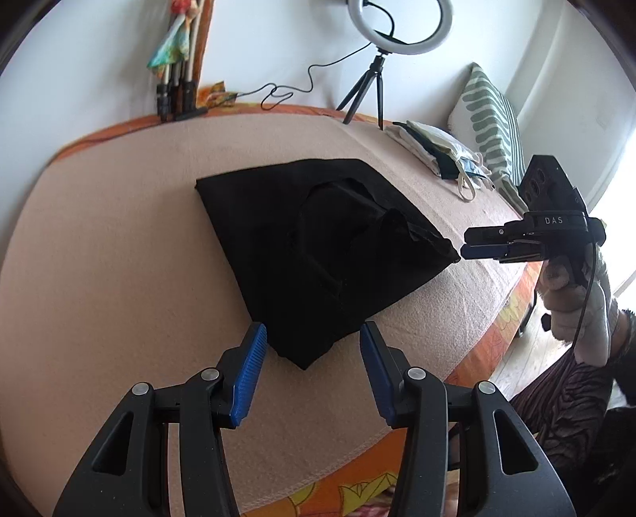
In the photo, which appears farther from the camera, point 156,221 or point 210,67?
point 210,67

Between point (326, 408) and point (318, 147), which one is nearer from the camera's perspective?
point (326, 408)

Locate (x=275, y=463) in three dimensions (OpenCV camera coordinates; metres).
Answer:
(-0.024, 0.126, 0.114)

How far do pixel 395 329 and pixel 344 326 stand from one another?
54 millimetres

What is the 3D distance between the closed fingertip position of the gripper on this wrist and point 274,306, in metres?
0.051

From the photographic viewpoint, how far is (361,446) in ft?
0.428

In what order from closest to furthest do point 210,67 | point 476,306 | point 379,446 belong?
point 379,446
point 476,306
point 210,67

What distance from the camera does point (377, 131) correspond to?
1.798 ft

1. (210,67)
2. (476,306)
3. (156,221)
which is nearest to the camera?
(156,221)

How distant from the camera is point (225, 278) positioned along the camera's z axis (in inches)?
7.42

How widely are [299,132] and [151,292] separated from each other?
14.67 inches

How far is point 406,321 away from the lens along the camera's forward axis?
0.204 m

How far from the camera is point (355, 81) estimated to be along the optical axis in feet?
1.794

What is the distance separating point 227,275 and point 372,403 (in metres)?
0.150

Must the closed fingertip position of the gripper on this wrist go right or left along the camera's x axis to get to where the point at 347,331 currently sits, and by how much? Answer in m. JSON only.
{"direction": "right", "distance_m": 0.025}

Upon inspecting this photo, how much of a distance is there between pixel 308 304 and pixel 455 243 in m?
0.254

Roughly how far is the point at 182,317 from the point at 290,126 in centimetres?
40.1

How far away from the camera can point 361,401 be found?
0.153 m

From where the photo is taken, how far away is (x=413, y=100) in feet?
2.242

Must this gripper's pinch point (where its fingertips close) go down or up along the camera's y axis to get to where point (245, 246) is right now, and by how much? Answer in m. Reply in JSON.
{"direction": "up", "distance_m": 0.048}

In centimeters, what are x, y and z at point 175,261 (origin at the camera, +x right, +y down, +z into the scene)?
(-11.8, -0.1, 18.6)

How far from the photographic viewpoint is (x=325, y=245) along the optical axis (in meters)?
0.215

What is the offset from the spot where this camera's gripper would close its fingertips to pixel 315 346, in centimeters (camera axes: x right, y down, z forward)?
(0.1, 2.4, 3.2)

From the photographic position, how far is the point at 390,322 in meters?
0.199

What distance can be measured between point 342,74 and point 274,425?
0.731 m

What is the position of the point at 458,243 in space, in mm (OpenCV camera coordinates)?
(213, -27, 313)
